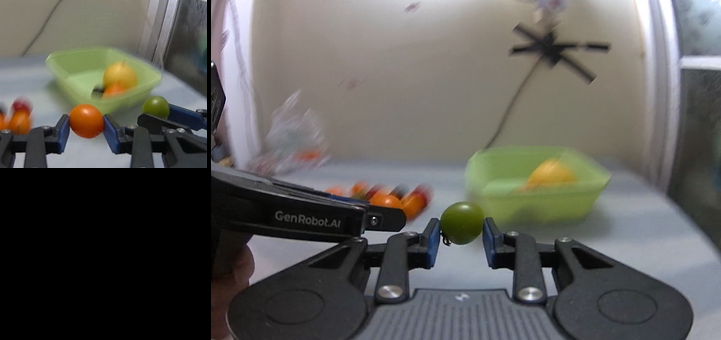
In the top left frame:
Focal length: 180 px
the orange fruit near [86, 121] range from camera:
0.139 metres
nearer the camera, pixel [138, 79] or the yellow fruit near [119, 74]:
The yellow fruit near [119, 74]
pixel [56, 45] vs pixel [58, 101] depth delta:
0.192 metres
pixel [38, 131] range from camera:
0.097 metres
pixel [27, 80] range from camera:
0.339 metres
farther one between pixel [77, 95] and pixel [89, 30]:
Pixel [89, 30]
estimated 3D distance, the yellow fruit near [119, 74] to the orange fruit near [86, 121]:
0.177 metres
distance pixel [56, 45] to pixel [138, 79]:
0.258 metres
